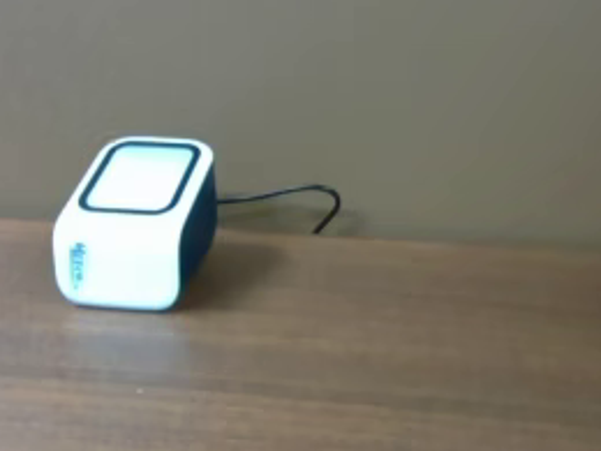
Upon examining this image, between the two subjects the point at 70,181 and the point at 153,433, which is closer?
the point at 153,433

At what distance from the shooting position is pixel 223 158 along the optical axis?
2.127ft

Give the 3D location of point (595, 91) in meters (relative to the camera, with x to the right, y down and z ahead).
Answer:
(0.230, -0.105, 0.562)

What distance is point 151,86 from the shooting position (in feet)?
2.08

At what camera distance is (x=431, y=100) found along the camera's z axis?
1.941 feet

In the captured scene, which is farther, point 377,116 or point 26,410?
point 377,116

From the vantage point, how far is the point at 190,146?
1.922ft

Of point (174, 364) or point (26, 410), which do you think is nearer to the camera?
point (26, 410)

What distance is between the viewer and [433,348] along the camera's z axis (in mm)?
476

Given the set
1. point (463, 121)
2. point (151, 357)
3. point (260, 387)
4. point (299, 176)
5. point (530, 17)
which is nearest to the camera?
point (260, 387)

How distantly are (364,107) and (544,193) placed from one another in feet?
0.54

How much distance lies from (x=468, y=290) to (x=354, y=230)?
138 millimetres

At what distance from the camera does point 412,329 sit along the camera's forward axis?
19.51 inches

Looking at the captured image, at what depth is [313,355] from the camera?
47.4 cm

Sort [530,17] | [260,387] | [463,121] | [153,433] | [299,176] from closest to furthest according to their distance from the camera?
[153,433] < [260,387] < [530,17] < [463,121] < [299,176]

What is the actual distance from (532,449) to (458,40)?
32.2 centimetres

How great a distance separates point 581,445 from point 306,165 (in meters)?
0.34

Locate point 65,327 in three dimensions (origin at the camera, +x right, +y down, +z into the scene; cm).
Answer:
(-15.3, 6.8, 52.0)

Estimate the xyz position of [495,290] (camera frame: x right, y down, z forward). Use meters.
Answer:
(0.146, 0.048, 0.543)

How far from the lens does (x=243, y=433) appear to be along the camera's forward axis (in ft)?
1.34

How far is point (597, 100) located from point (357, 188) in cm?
20.7

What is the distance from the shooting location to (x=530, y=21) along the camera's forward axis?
0.55 m
